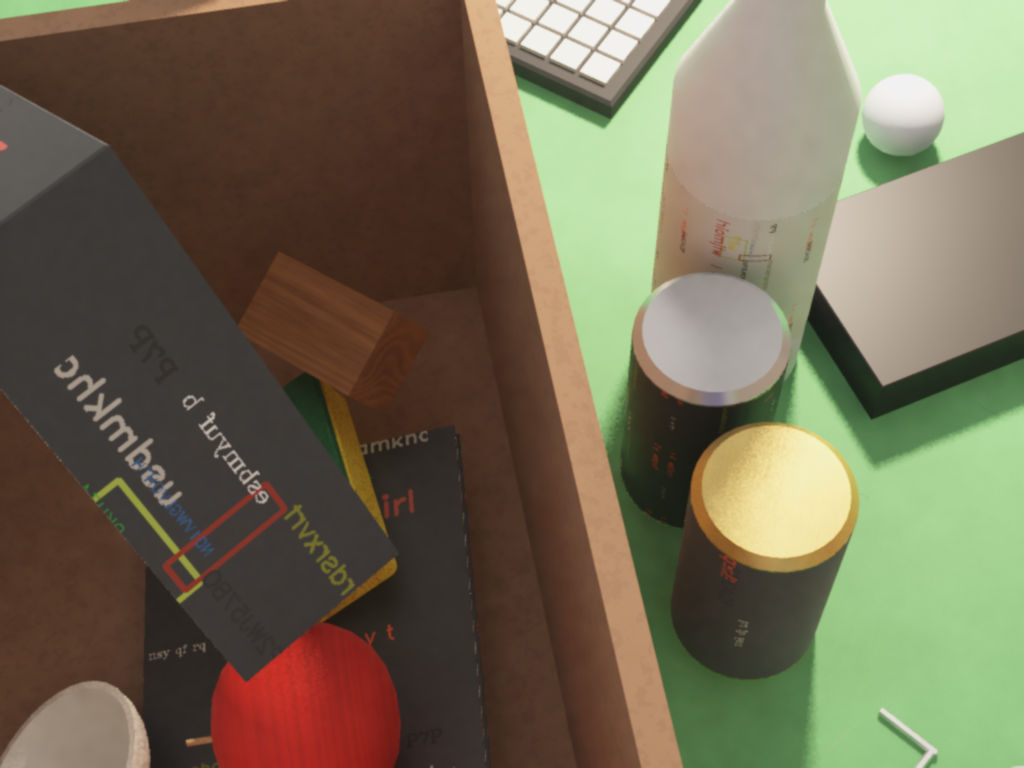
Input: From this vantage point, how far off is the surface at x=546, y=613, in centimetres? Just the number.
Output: 73.6
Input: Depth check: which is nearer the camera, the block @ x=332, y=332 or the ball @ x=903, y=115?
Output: block
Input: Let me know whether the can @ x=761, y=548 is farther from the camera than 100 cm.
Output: No
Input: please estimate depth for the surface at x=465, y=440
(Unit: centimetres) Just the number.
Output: 79.3
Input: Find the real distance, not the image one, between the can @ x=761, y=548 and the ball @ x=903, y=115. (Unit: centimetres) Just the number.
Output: 31.7
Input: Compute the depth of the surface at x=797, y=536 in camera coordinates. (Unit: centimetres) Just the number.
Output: 63.3
